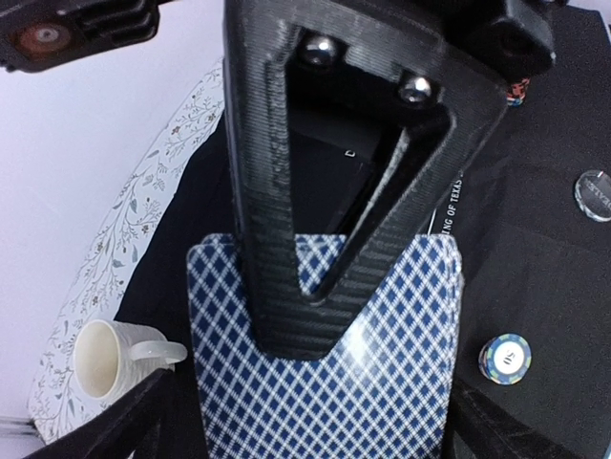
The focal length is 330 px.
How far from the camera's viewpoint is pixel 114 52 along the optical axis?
0.40m

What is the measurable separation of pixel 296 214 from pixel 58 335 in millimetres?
460

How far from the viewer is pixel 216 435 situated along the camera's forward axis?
0.07 m

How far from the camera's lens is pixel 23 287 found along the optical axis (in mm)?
381

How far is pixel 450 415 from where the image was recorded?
0.249ft

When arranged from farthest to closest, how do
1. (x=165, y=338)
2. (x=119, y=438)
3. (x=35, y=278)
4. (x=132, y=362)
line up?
(x=35, y=278), (x=165, y=338), (x=132, y=362), (x=119, y=438)

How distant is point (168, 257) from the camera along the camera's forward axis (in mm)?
404

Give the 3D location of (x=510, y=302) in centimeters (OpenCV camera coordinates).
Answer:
(19.3, 7.2, 25.6)

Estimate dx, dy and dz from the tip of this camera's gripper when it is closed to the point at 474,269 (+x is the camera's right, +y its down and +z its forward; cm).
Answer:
(16.4, -1.0, 18.7)

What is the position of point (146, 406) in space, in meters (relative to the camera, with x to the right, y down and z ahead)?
(-0.042, 0.049, 0.072)

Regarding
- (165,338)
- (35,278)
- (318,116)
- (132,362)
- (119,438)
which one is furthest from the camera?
(35,278)

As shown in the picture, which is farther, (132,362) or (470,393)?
(132,362)

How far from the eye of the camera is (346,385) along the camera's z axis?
74 mm

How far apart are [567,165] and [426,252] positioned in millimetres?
347

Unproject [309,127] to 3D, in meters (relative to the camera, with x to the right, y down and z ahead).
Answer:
(0.002, -0.028, 0.089)

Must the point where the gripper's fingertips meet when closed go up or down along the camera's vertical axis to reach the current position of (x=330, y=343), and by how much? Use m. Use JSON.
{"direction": "up", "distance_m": 0.024}

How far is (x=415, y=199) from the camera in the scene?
0.07m

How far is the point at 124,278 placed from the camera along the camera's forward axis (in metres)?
0.42

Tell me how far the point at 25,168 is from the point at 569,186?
697mm

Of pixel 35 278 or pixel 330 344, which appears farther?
pixel 35 278

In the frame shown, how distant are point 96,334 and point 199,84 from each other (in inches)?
18.49

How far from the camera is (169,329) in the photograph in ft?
1.18

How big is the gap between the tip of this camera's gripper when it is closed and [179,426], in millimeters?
307

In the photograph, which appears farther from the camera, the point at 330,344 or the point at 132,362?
the point at 132,362

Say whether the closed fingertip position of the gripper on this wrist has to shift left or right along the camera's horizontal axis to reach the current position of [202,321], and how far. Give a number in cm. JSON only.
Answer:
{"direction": "left", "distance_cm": 2.4}

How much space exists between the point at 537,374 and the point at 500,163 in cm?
22.4

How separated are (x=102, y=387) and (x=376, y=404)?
35.1cm
